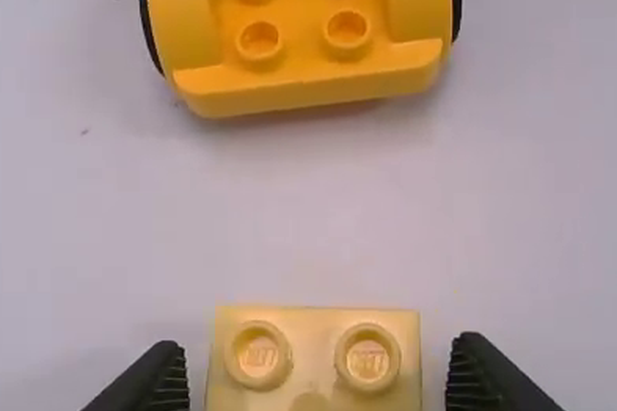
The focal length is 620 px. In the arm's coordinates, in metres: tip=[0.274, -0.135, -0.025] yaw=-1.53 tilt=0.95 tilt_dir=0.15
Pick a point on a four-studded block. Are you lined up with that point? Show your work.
Four-studded block: at (313, 410)
Going straight down, the gripper lands at: (319, 370)
Error right in the picture: about 0.001 m
Error up in the picture: about -0.006 m
Picture right, in the arm's axes = (cos(yaw), sin(yaw)) = (cos(-1.53), sin(-1.53)) = (0.041, -0.999)
Picture up, in the arm's axes = (-sin(yaw), cos(yaw)) = (0.999, 0.041)
Move = error right * picture right + error up * picture up = 0.001 * (0.041, -0.999) + (-0.006) * (0.999, 0.041) = (-0.006, -0.001) m
Target = tip + move = (0.274, -0.135) + (-0.006, -0.001) = (0.268, -0.136) m
Distance to move = sqrt((-0.006)^2 + (-0.001)^2) = 0.006 m
Lined up (within 0.02 m)? 0.006 < 0.02, so yes
